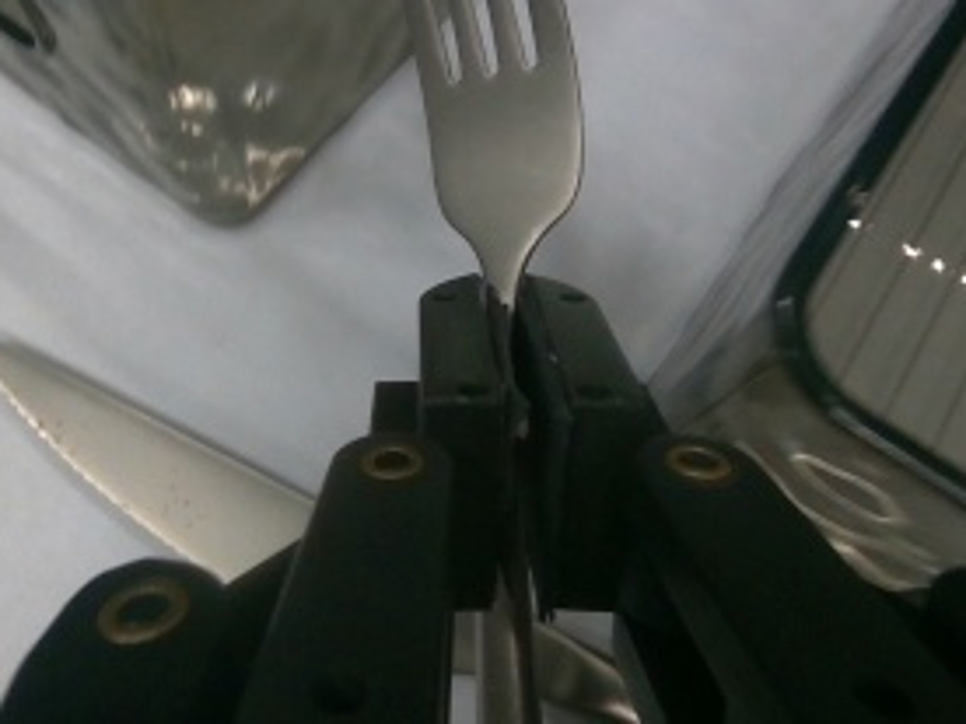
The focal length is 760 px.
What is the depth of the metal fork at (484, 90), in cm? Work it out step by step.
Actual size ≈ 2.1 cm
Endpoints: (424, 102), (575, 73)
Size in pixels = √((575 − 424)² + (102 − 73)²) = 154 px
Depth = focal length × actual size / size in pixels = 760 × 2.1 / 154 = 10.4 cm
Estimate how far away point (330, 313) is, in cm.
15.4
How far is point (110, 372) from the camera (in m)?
0.147
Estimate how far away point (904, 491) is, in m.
0.071
